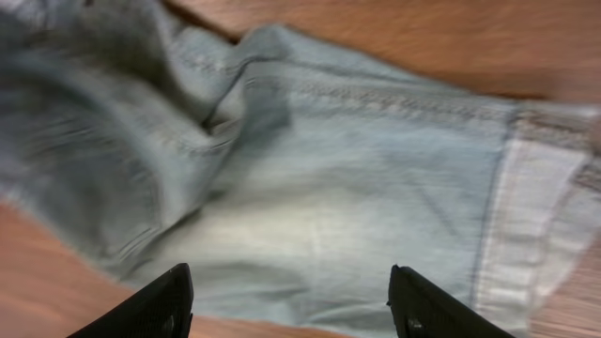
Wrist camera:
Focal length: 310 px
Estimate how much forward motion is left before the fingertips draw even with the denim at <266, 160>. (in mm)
157

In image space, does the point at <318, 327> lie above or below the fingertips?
below

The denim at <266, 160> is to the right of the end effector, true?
no

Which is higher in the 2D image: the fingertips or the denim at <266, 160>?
the denim at <266, 160>

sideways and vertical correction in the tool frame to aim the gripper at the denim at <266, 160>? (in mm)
left: 26 and down: 26

